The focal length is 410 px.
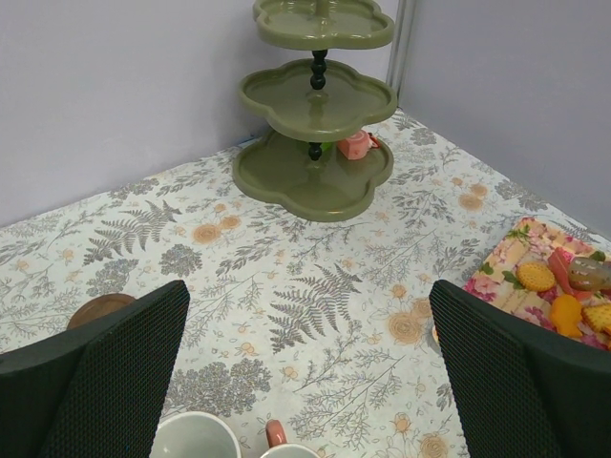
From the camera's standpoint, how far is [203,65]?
0.66m

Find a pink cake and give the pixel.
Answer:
[355,145]

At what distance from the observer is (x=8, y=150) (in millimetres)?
563

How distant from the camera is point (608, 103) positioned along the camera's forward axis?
1.992 ft

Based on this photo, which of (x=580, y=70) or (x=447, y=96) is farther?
(x=447, y=96)

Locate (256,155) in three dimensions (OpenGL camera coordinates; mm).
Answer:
(-87, 132, -738)

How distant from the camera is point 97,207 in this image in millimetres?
652

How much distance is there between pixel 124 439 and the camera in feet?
0.32

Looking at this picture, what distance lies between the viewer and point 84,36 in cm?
53.7

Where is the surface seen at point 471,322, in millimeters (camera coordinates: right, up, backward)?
(46, -26, -112)

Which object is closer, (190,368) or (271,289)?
(190,368)

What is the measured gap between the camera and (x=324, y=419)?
42.7 cm

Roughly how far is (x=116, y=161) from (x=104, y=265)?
18.7 cm

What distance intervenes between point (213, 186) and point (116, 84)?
205 mm

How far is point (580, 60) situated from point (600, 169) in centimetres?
17.7

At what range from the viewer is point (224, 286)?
547 mm

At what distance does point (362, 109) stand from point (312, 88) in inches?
3.52

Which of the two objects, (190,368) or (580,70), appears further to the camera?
(580,70)
